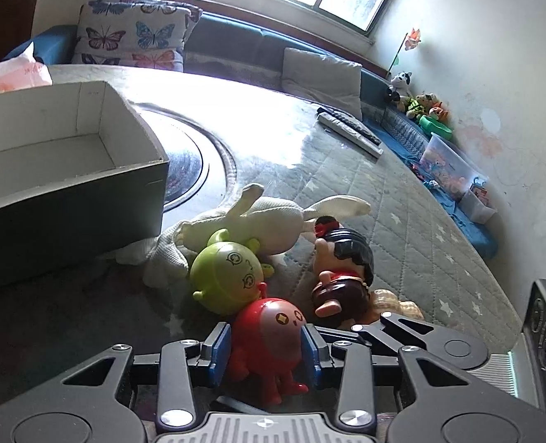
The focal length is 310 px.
1. Let me know the depth of the surface at column 87, row 27. I need it in feet. Format: JSON
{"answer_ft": 4}
2. Please report the distance between the lens and the surface at column 294, row 77. I need it in feet. Format: JSON
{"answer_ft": 6}
3. In terms of distance to the camera, which is greater: the surface at column 236, row 170 or the surface at column 276, row 209? Format: JSON
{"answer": "surface at column 236, row 170"}
4. The surface at column 429, row 184 closer than 8ft to the lens? Format: JSON
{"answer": true}
5. Find the distance between the surface at column 371, row 74 and the surface at column 236, row 170. I need it in feet. Format: JSON
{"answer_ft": 7}
